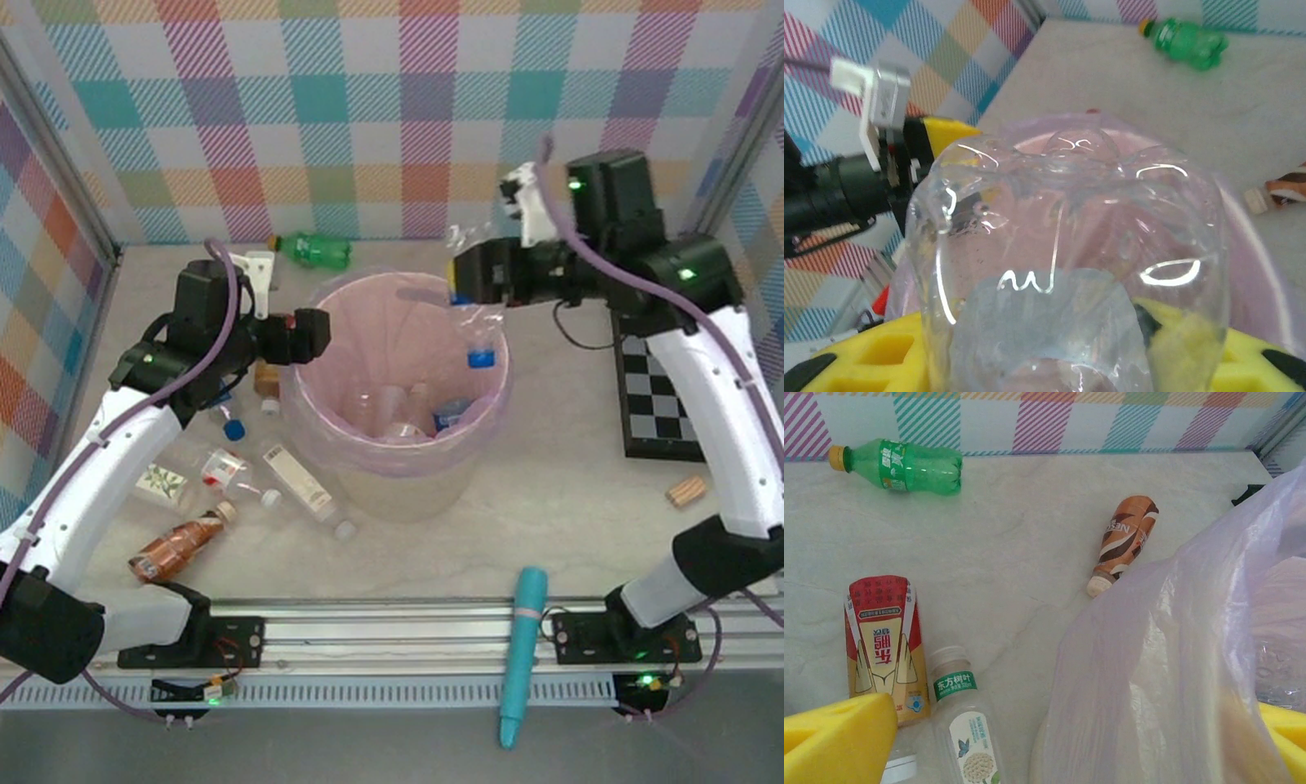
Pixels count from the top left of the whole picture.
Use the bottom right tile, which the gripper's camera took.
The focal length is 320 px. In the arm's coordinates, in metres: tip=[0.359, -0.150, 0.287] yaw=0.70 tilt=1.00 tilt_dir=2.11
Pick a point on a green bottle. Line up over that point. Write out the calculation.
Green bottle: pixel (906, 467)
Where the gripper would land: (984, 753)
Offset right in the image: about -0.121 m
Offset up in the image: about 0.318 m
Image right, in the arm's axes = (cos(yaw), sin(yaw)) = (cos(0.70), sin(0.70)) = (0.765, 0.644)
Image up, in the arm's axes = (-sin(yaw), cos(yaw)) = (-0.644, 0.765)
Move = offset right * image right + offset up * image up = -0.121 * (0.765, 0.644) + 0.318 * (-0.644, 0.765) = (-0.297, 0.165) m
Target = tip + move = (0.359, -0.150) + (-0.297, 0.165) = (0.062, 0.015) m
Length of the move = sqrt((-0.297)^2 + 0.165^2) = 0.340 m
Lined up already (within 0.02 m)? 0.340 >= 0.02, so no
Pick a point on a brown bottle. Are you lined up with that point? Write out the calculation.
Brown bottle: pixel (1123, 544)
Where the gripper would land: (984, 753)
Offset right in the image: about 0.165 m
Offset up in the image: about 0.248 m
Image right, in the arm's axes = (cos(yaw), sin(yaw)) = (cos(0.70), sin(0.70)) = (0.765, 0.644)
Image up, in the arm's axes = (-sin(yaw), cos(yaw)) = (-0.644, 0.765)
Move = offset right * image right + offset up * image up = 0.165 * (0.765, 0.644) + 0.248 * (-0.644, 0.765) = (-0.033, 0.296) m
Target = tip + move = (0.359, -0.150) + (-0.033, 0.296) = (0.326, 0.146) m
Length of the move = sqrt((-0.033)^2 + 0.296^2) = 0.298 m
Lined up (within 0.02 m)? 0.298 >= 0.02, so no
